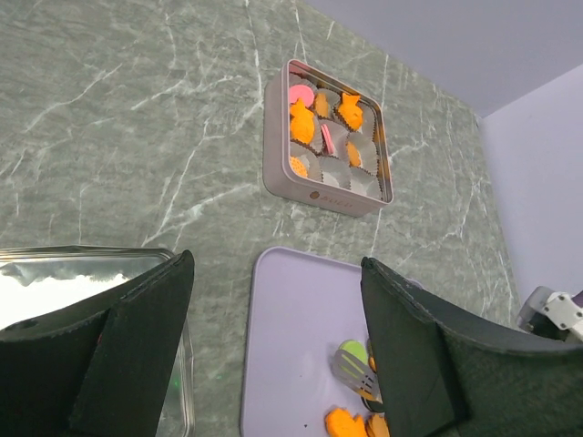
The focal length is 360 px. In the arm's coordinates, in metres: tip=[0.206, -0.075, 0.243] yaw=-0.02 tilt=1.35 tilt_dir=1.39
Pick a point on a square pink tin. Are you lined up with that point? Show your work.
Square pink tin: pixel (286, 184)
Going straight down, the gripper lands at: (139, 322)
Offset right in the picture ≈ 0.135 m
Offset up in the picture ≈ 0.174 m
Picture right, in the arm's axes = (cos(yaw), sin(yaw)) = (cos(-0.02), sin(-0.02)) = (1.000, -0.020)
Picture up, in the arm's axes = (-sin(yaw), cos(yaw)) = (0.020, 1.000)
Move = offset right × picture right + offset up × picture up = 0.135 × (1.000, -0.020) + 0.174 × (0.020, 1.000) = (0.138, 0.171) m
Target = tip + move = (0.206, -0.075) + (0.138, 0.171) = (0.344, 0.096) m
Distance to move = √(0.138² + 0.171²) = 0.220 m
Lined up (within 0.02 m)? 0.220 ≥ 0.02, so no
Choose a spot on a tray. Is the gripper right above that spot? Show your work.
Tray: pixel (25, 268)
Going straight down, the gripper lands at: (139, 322)
Offset right in the picture ≈ -0.097 m
Offset up in the picture ≈ 0.034 m
Picture right, in the arm's axes = (cos(yaw), sin(yaw)) = (cos(-0.02), sin(-0.02)) = (1.000, -0.020)
Picture up, in the arm's axes = (-sin(yaw), cos(yaw)) = (0.020, 1.000)
Move = offset right × picture right + offset up × picture up = -0.097 × (1.000, -0.020) + 0.034 × (0.020, 1.000) = (-0.096, 0.036) m
Target = tip + move = (0.206, -0.075) + (-0.096, 0.036) = (0.110, -0.039) m
Distance to move = √((-0.096)² + 0.036²) = 0.103 m
Lined up (within 0.02 m)? 0.103 ≥ 0.02, so no
